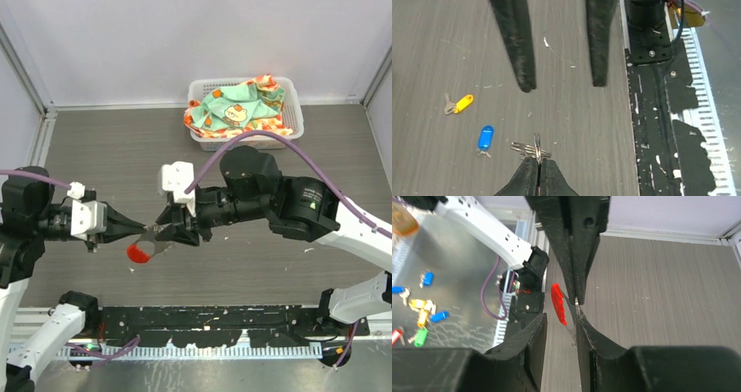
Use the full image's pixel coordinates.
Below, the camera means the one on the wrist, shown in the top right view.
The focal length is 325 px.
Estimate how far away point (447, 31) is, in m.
0.743
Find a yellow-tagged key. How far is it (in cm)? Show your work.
Position in the image: (461, 103)
Edge pixels: (453, 112), (472, 96)
Span in pixels = sqrt((472 - 453)**2 + (112 - 96)**2) = 25 px
True span ~ 4.9 cm
Depth = focal length * true span / span in pixels = 325 * 4.9 / 25 = 63.7 cm
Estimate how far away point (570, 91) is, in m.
0.588
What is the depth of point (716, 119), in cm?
49.7
